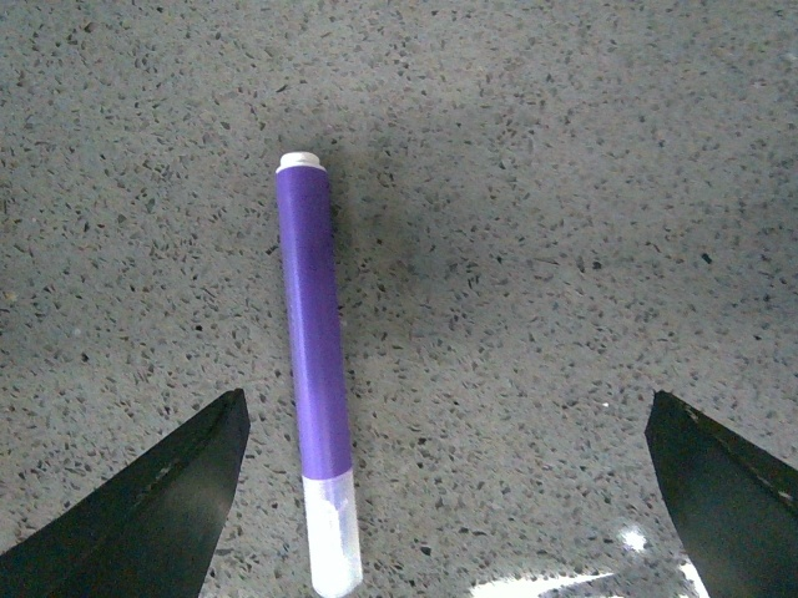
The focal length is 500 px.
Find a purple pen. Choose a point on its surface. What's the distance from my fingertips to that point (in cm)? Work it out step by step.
Where the fingertips would meet: pixel (442, 411), depth ≈ 10.2 cm
Purple pen: pixel (303, 186), depth ≈ 15.0 cm
Ahead = object depth - fingertip depth = 15.0 - 10.2 = 4.8 cm
Right of the fingertips ≈ -3.8 cm
Down from the fingertips ≈ -5.7 cm
Distance = sqrt(ahead^2 + right^2 + down^2) = sqrt(4.8^2 + (-3.8)^2 + (-5.7)^2) = 8.4 cm
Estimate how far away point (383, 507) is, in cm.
15.9
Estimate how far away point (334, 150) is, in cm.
16.6
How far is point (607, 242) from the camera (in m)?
0.167
